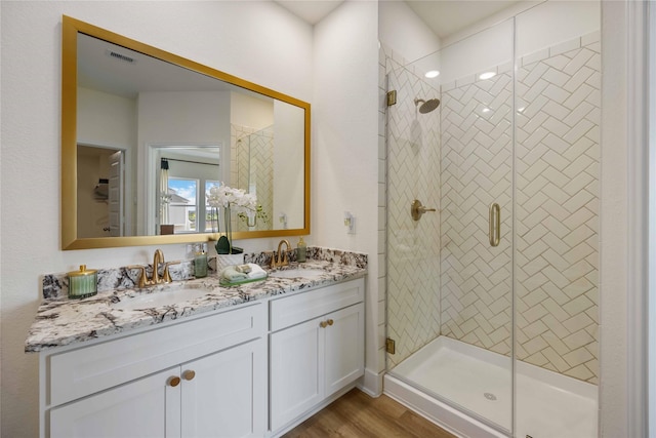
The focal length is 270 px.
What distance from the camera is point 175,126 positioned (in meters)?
1.60

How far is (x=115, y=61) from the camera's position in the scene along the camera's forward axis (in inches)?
54.9

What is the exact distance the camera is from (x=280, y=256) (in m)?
2.01

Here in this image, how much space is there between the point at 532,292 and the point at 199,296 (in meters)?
2.23

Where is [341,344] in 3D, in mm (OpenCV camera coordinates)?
(89, 805, 1718)

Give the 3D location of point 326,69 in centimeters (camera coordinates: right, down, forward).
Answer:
(-1, -122, 218)

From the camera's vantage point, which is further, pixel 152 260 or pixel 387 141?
pixel 387 141

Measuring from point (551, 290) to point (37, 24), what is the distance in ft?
10.7

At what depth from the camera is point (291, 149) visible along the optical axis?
2174 mm

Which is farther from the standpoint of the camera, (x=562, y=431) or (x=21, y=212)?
(x=562, y=431)

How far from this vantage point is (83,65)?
1301mm

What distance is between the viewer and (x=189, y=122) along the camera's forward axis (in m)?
1.65

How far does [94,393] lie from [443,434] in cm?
168

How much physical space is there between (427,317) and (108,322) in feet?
7.09

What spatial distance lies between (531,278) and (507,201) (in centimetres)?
65

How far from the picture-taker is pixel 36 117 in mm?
1192

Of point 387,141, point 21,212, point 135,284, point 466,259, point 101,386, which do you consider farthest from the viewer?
point 466,259

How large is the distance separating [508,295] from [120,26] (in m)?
2.98

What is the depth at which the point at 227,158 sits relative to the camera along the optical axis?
177 cm

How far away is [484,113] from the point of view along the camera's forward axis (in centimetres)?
201

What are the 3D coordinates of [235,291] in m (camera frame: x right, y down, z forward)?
(-0.45, 0.36, 1.30)

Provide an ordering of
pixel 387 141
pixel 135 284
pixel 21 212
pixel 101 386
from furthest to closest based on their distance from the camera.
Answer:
pixel 387 141, pixel 135 284, pixel 21 212, pixel 101 386

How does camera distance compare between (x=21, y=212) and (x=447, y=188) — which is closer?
(x=21, y=212)
